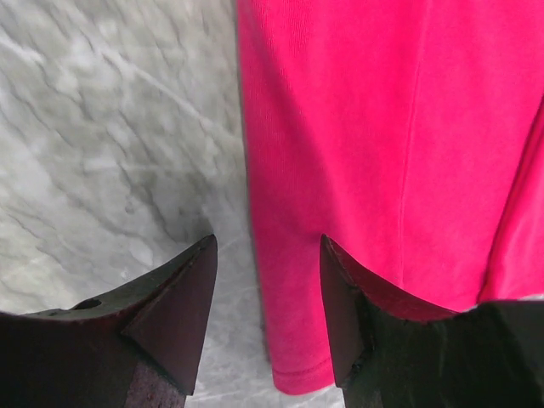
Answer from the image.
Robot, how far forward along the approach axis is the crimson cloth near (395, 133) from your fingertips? 1.5 in.
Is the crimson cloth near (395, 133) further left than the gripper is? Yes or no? No.
